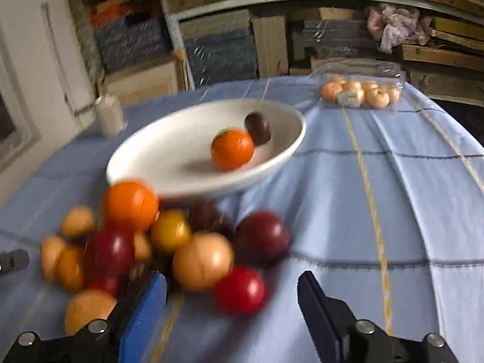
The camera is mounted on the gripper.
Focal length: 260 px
Would denying that the red tomato at column 240, row 292 is to the left of the pale round fruit at column 89, row 305 be a mistake?
No
Hauling the pale round fruit at column 89, row 305 over to the red tomato at column 240, row 292, which side of the pale round fruit at column 89, row 305 is the leading side, right or left?
Right
